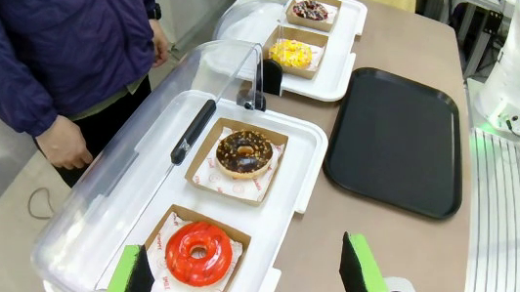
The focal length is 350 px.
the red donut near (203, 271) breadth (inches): 3.5
